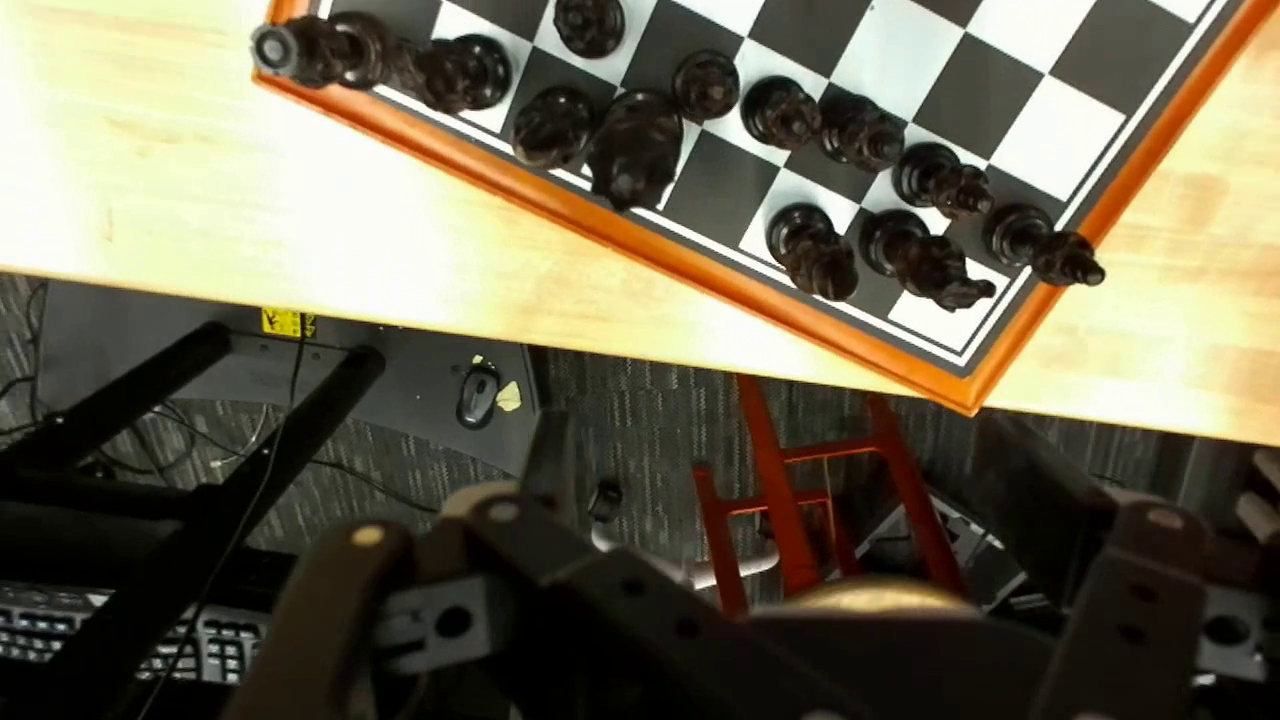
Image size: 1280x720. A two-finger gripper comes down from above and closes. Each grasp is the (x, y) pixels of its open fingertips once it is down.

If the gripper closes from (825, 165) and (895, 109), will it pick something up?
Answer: Yes

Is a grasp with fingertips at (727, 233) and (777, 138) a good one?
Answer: No

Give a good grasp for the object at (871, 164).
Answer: [[832, 185], [888, 83]]

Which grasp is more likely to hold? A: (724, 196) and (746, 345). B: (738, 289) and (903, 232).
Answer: B

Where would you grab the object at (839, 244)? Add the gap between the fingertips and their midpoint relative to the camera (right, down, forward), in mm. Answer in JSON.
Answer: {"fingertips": [[816, 211], [816, 308]], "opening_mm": 39, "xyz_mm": [68, -39, 285]}

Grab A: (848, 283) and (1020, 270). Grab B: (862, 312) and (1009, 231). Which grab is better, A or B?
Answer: B

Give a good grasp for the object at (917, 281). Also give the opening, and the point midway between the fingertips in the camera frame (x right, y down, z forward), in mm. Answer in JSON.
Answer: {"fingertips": [[884, 199], [959, 325]], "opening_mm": 66, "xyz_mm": [118, -40, 307]}

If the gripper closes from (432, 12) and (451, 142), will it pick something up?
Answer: Yes

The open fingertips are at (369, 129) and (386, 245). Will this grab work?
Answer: No

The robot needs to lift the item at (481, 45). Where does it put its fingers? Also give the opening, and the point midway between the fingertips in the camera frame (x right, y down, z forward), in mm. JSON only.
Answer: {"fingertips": [[432, 5], [478, 148]], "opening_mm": 56, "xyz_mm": [-74, -113, 295]}

